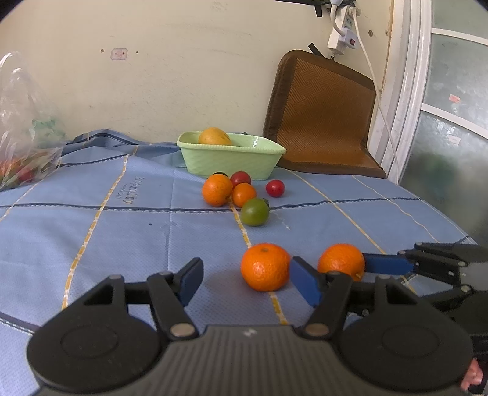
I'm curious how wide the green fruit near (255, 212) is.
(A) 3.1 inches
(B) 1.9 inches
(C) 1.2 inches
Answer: C
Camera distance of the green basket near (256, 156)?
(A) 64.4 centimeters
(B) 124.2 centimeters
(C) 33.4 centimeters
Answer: C
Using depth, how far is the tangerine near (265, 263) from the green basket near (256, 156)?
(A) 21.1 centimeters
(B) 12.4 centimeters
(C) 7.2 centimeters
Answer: A
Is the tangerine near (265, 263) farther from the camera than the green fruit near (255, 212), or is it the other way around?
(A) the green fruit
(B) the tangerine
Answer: A
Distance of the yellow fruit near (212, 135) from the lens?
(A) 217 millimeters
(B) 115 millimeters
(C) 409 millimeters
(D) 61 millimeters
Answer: C
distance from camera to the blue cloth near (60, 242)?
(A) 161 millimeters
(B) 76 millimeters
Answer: A
